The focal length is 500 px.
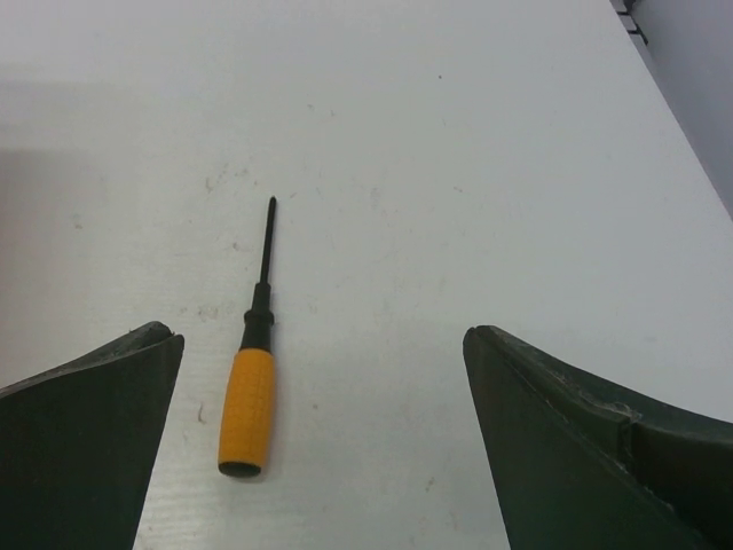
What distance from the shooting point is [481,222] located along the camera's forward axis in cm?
31.3

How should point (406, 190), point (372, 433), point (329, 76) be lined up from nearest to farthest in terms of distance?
point (372, 433) < point (406, 190) < point (329, 76)

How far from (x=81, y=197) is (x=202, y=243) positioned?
83 mm

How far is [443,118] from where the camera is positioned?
360 millimetres

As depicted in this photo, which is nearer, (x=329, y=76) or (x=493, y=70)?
(x=329, y=76)

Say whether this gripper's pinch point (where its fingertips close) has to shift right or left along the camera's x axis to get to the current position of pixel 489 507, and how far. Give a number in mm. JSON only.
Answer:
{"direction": "right", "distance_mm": 69}

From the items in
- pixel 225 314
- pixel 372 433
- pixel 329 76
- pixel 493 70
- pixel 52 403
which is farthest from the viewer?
pixel 493 70

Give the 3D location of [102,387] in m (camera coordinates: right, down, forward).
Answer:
(-0.054, 0.023, 0.098)

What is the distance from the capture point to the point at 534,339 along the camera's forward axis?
27.4 cm

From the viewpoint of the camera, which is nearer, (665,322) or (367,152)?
(665,322)

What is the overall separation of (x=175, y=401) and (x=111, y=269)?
0.087 m

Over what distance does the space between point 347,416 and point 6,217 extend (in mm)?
228

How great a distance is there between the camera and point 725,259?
12.63 inches

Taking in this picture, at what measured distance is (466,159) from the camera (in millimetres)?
340

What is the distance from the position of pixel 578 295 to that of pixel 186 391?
0.221 metres

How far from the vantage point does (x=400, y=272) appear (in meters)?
0.287

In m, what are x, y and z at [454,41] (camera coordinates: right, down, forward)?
(0.071, -0.191, 0.410)

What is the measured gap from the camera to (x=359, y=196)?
0.312 meters

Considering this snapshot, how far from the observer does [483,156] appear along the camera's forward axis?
0.343 m

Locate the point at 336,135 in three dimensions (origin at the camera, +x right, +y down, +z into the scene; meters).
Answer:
(-0.021, -0.095, 0.339)

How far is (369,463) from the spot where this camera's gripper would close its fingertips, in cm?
10.7

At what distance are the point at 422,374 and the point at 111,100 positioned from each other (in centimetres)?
28.0

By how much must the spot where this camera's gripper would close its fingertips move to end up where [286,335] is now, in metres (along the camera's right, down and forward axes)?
(-0.028, 0.013, 0.109)

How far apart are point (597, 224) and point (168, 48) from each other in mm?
331

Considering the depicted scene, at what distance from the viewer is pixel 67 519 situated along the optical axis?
85 millimetres

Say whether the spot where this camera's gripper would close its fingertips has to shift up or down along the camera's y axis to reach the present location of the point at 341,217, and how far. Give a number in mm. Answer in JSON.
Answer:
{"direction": "up", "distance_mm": 53}
